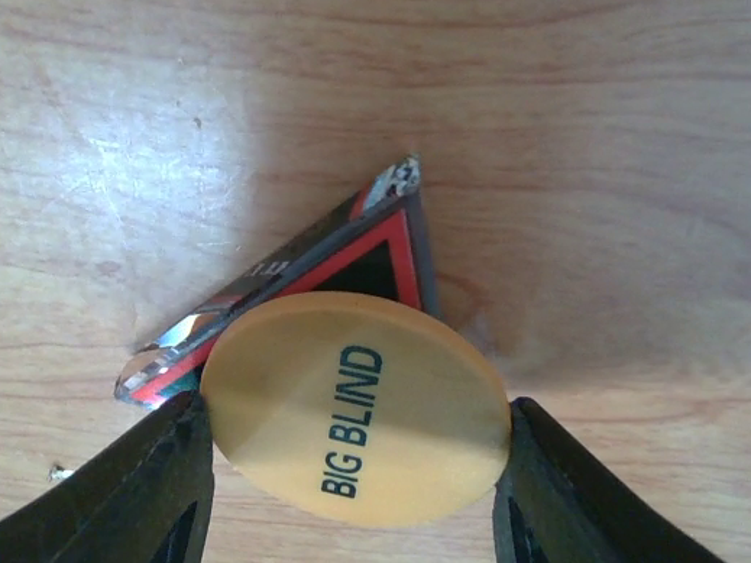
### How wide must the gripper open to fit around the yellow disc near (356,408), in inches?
1.8 in, roughly.

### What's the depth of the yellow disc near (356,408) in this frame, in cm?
The yellow disc near (356,408) sits about 8.4 cm away.

